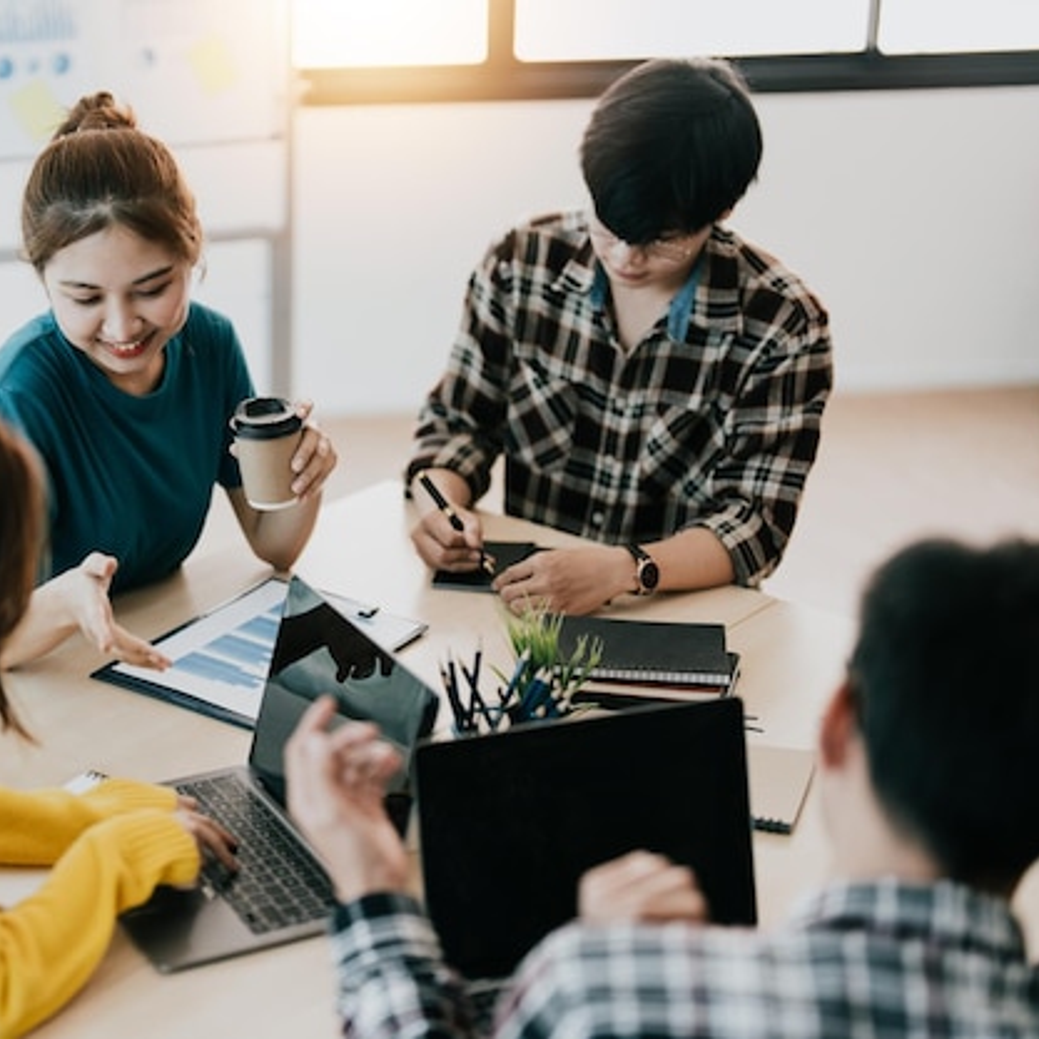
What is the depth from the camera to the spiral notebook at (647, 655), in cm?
178.7
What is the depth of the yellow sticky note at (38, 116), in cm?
310.5
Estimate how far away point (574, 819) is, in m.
1.309
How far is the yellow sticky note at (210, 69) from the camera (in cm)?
329.1
